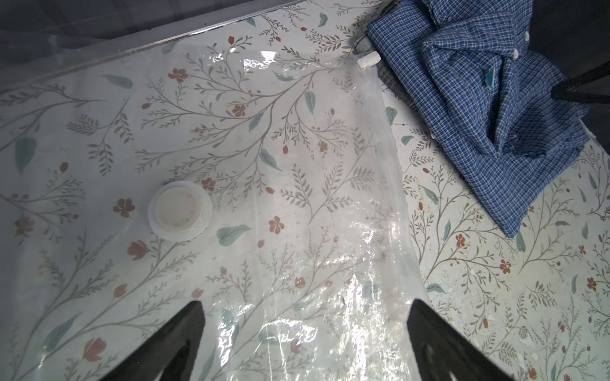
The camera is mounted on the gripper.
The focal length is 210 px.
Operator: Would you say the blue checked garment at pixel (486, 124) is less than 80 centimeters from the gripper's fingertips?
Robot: Yes
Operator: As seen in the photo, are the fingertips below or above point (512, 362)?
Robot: Above
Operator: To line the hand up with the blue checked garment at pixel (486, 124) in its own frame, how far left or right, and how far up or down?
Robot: 23.8 centimeters to the right, 3.3 centimeters up
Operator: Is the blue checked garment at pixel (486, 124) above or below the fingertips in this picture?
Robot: Above
